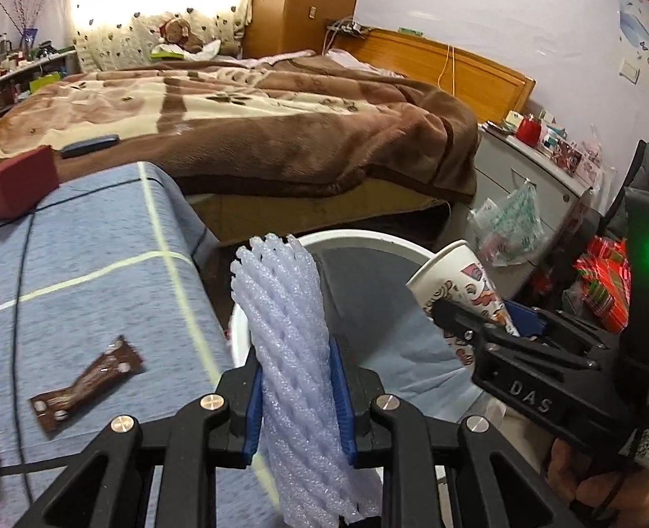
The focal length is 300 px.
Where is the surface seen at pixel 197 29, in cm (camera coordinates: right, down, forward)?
(-95.9, -188.9, 169.9)

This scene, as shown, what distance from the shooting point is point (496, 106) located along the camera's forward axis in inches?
39.85

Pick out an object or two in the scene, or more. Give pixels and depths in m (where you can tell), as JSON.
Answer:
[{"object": "brown snack wrapper", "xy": [88, 382], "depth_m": 0.136}, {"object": "blue-grey cloth-covered table", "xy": [106, 272], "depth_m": 0.208}, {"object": "white foam net sleeve", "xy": [290, 370]}, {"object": "dark red box", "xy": [17, 187]}, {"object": "white bin", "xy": [351, 239], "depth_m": 0.300}, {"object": "bed", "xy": [229, 125], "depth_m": 0.563}]

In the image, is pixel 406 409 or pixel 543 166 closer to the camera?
pixel 406 409

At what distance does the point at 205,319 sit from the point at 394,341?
8.61 inches

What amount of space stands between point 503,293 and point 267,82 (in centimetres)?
111.2

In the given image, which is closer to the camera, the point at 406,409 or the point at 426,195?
the point at 406,409

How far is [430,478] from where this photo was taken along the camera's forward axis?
5.1cm

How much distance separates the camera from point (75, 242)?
221mm

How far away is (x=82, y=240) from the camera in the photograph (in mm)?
226

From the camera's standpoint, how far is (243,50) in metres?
2.010

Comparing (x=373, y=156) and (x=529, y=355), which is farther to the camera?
(x=373, y=156)

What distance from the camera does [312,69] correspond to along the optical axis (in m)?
1.322

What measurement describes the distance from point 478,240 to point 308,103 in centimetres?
70.5

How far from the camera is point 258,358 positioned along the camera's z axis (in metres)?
0.100

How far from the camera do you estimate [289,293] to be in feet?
0.374

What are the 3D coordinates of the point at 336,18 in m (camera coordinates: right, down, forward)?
(0.127, -1.690, 1.576)

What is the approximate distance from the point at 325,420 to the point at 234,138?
575mm
